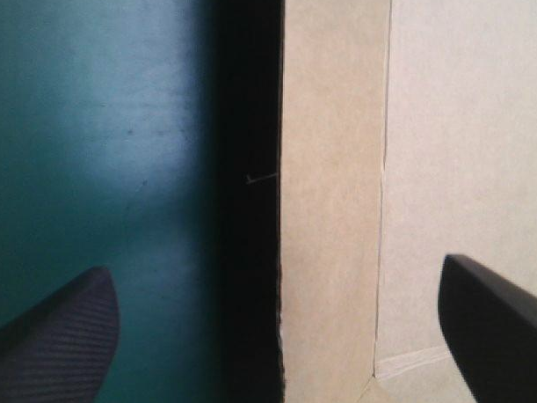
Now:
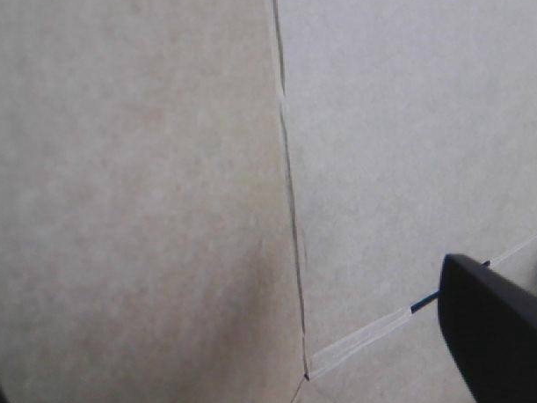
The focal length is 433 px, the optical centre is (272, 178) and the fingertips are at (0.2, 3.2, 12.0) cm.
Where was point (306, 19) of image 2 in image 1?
[402, 129]
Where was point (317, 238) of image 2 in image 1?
[393, 271]
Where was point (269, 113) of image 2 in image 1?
[375, 179]
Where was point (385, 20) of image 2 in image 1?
[449, 135]
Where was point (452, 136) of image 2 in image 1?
[491, 219]
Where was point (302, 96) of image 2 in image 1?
[394, 173]
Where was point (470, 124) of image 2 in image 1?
[505, 213]
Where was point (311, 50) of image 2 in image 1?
[403, 147]
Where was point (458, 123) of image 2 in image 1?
[496, 211]
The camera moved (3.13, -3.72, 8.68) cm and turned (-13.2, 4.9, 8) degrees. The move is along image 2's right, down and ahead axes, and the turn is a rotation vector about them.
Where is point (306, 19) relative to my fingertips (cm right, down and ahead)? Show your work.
In image 1: (402, 129)
Lens distortion: small
Without the rotation = (402, 129) rotated by (13.2, -4.9, -8) degrees = (353, 10)
Disparity in x = 353 - 306 = 47 px
Pixels from centre = 353 - 272 = 81 px
Depth = (focal length * move right - pixels from centre * move ahead) / disparity = (433 * 3.13 - 81 * 8.68) / 47 = (1355.29 - 703.08) / 47 = 652.21 / 47 = 13.9 cm
Right of the camera = (x - centre x) * depth / focal length = (306 - 272) * 13.9 / 433 = 1.1 cm
Down from the camera = (y - centre y) * depth / focal length = (19 - 178) * 13.9 / 433 = -5.1 cm
From the fingertips = (right, down, depth) - fingertips = (1.1, -5.1, 13.9) - (0.2, 3.2, 12.0) = (0.9, -8.3, 1.9) cm
Between the fingers? no
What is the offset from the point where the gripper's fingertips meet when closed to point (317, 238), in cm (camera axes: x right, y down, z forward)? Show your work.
In image 1: (393, 271)
Lens distortion: small
Without the rotation = (393, 271) rotated by (13.2, -4.9, -8) degrees = (357, 155)
Disparity in y = 155 - 238 = -83 px
Pixels from centre = 155 - 178 = -23 px
Depth = (focal length * move down - pixels from centre * move ahead) / disparity = (433 * (-3.72) - (-23) * 8.68) / (-83) = (-1610.76 - (-199.64)) / (-83) = -1411.12 / (-83) = 17.0 cm
Right of the camera = (x - centre x) * depth / focal length = (317 - 272) * 17.0 / 433 = 1.8 cm
Down from the camera = (y - centre y) * depth / focal length = (238 - 178) * 17.0 / 433 = 2.4 cm
From the fingertips = (right, down, depth) - fingertips = (1.8, 2.4, 17.0) - (0.2, 3.2, 12.0) = (1.6, -0.8, 5.0) cm
Between the fingers? no
